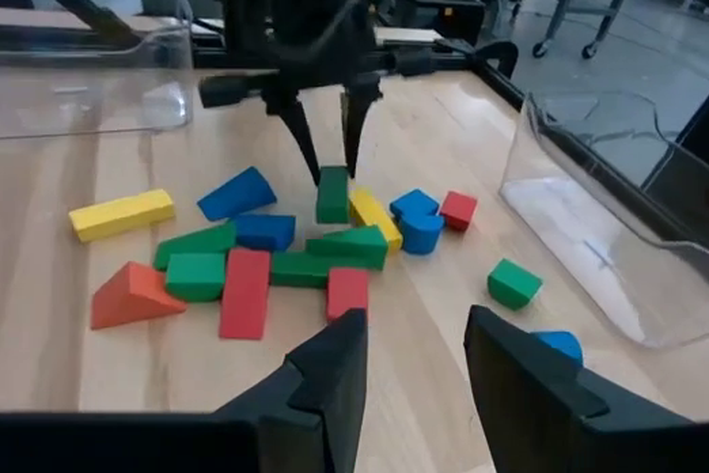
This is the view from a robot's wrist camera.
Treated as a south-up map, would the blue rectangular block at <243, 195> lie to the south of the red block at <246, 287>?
yes
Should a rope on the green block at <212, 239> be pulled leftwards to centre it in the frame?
no
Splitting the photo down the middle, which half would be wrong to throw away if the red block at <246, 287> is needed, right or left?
left
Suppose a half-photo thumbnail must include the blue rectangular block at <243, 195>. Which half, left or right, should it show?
left
